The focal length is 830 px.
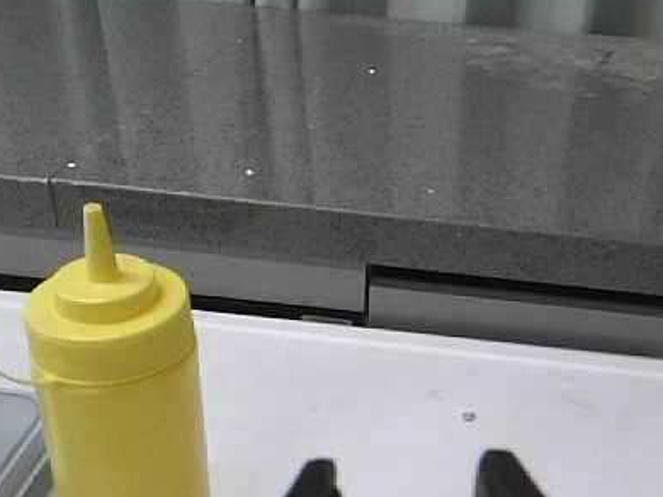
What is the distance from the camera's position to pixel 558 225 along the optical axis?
0.558 meters

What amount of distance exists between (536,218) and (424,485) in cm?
20.4

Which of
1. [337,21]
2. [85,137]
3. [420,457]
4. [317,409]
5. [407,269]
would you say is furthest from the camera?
[337,21]

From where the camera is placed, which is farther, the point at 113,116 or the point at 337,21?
the point at 337,21

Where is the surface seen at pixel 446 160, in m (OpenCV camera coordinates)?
(0.091, -0.069, 0.660)

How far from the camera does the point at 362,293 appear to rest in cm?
62.0

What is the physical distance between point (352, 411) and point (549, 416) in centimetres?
12.7

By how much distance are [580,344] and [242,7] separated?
708 millimetres

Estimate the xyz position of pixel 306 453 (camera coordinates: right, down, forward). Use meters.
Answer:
(-0.015, 0.121, 0.494)

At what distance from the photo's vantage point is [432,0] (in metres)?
1.117

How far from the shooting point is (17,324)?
620 mm

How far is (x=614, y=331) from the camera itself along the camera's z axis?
588 millimetres

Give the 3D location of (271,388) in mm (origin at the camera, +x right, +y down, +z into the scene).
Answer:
(-39, 92, 551)

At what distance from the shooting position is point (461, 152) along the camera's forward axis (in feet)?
2.231

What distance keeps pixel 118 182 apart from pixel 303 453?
24.2 cm

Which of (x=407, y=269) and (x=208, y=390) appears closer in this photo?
(x=208, y=390)

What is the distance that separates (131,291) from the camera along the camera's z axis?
12.63 inches

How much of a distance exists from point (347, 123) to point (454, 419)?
0.308m

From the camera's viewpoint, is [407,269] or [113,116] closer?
[407,269]

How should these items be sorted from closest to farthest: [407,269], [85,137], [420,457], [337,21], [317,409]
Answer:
1. [420,457]
2. [317,409]
3. [407,269]
4. [85,137]
5. [337,21]

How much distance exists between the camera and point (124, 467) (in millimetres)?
337

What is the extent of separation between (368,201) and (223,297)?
141 millimetres

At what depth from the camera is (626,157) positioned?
67.8cm
